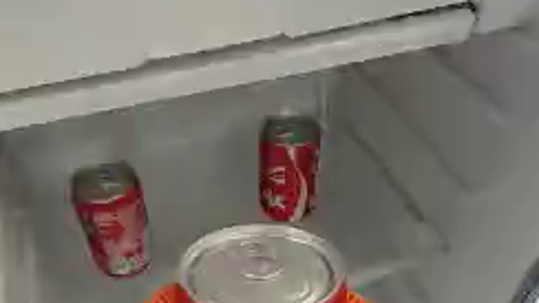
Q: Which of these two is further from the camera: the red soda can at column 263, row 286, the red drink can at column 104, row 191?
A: red drink can
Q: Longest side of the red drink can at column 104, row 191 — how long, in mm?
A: 103
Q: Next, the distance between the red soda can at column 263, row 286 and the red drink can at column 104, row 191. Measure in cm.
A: 29.3
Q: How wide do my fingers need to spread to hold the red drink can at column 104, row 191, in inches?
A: 2.1
